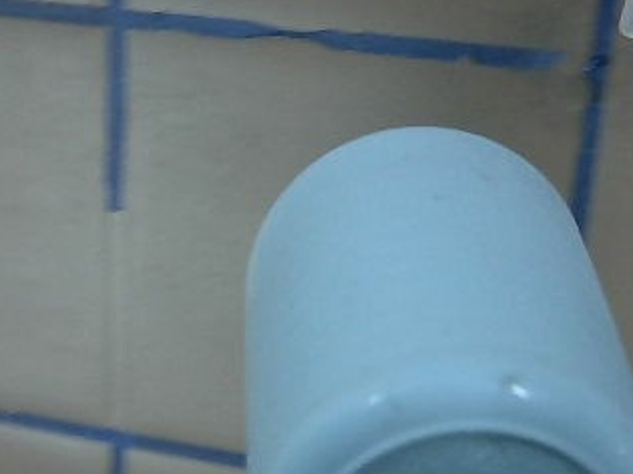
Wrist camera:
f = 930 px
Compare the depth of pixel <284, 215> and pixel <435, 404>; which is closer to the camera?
Should be pixel <435, 404>.
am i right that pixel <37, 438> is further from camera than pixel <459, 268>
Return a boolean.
true
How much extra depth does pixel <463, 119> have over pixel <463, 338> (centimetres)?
It's 32.2cm deeper.
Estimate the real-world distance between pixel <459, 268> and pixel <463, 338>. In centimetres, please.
I'd say 1.6cm.
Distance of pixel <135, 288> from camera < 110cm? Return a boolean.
true
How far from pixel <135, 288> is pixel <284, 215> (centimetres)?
approx 36.1cm
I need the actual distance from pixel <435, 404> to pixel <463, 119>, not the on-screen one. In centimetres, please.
About 34.1cm, straight-line.
